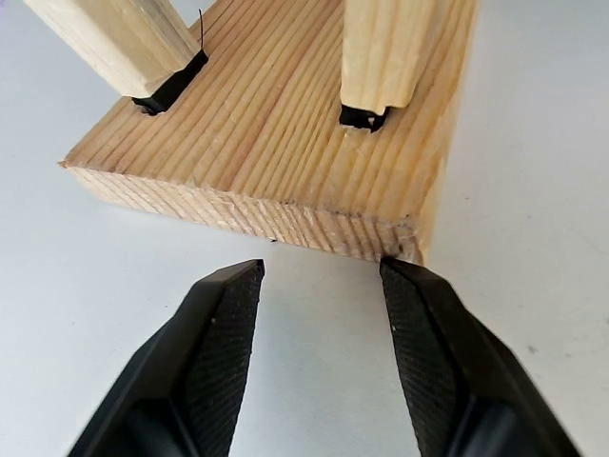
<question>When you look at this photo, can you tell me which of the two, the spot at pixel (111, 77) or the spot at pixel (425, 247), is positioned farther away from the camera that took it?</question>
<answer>spot at pixel (111, 77)</answer>
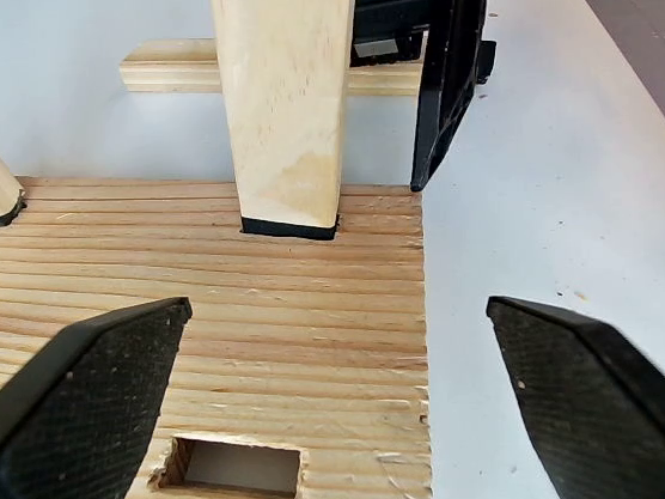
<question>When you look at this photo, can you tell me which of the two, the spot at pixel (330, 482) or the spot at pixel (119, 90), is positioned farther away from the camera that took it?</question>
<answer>spot at pixel (119, 90)</answer>
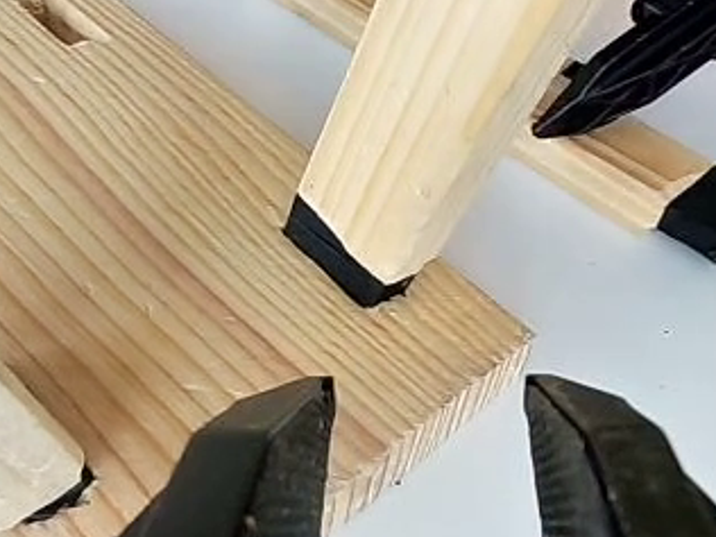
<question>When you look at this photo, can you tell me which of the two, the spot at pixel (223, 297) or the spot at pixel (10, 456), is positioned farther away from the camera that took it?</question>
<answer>spot at pixel (223, 297)</answer>
